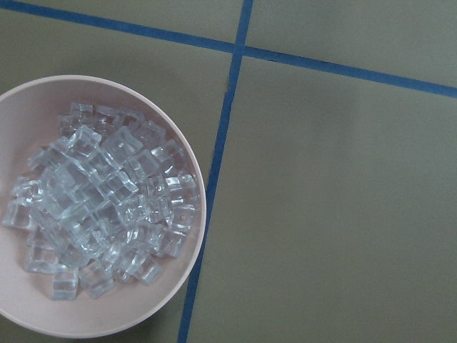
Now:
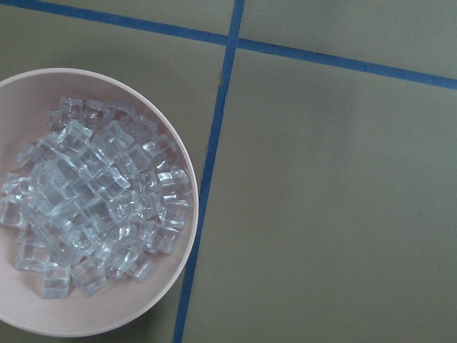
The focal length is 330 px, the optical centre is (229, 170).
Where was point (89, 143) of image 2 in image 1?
[99, 148]
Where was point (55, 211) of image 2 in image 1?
[64, 214]
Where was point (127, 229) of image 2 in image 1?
[135, 233]
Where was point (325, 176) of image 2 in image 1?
[329, 181]
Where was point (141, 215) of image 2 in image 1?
[148, 219]
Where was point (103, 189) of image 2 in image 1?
[112, 193]
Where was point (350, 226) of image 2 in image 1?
[353, 232]
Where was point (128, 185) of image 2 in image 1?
[137, 189]
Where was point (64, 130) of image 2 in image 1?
[74, 135]
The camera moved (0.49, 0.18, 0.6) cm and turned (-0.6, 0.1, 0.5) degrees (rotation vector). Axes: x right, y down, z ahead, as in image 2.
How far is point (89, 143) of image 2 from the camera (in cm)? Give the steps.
Same point in image 1: (99, 148)
Lens distortion: small
With the camera's turn undone = (99, 148) rotated by (0.6, -0.1, -0.5) degrees = (98, 146)
Disparity in x = 98 - 89 = 9 px, too small to triangulate
Depth by eye: about 28.4 cm
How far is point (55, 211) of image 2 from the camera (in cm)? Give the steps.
Same point in image 1: (64, 214)
Lens distortion: small
With the camera's turn undone = (64, 214) rotated by (0.6, -0.1, -0.5) degrees = (64, 212)
Disparity in x = 64 - 55 = 9 px, too small to triangulate
Depth by eye: about 28.3 cm
